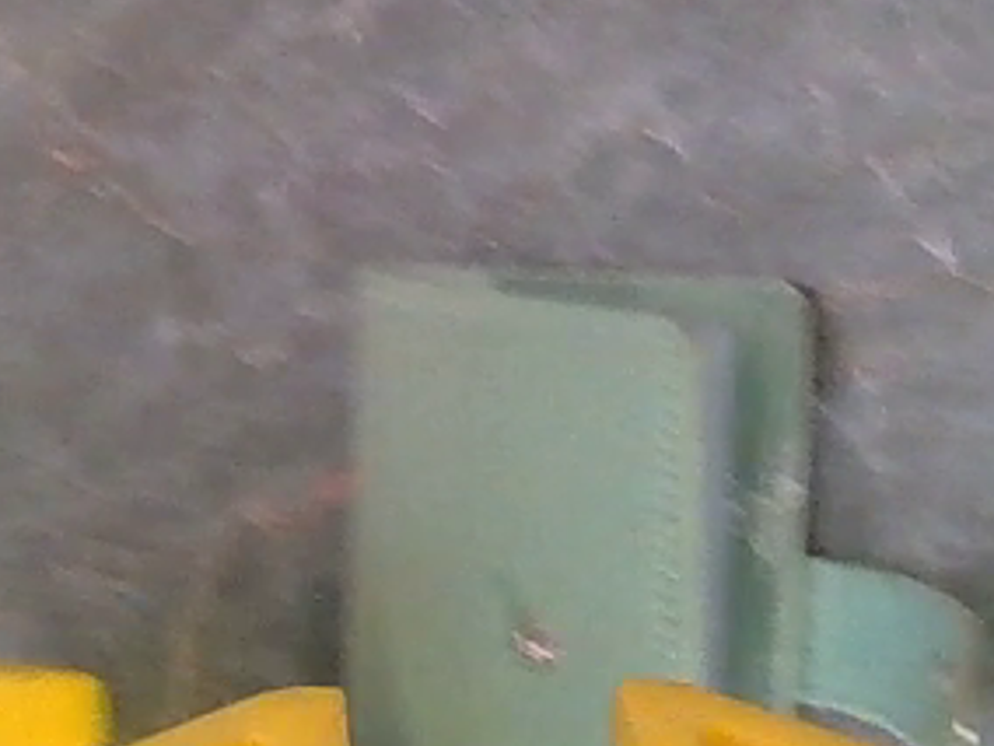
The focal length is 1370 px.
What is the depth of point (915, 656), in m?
0.199
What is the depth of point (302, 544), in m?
0.264
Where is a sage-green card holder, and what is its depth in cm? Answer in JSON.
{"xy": [544, 555], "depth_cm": 21.6}
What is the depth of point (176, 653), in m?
0.280
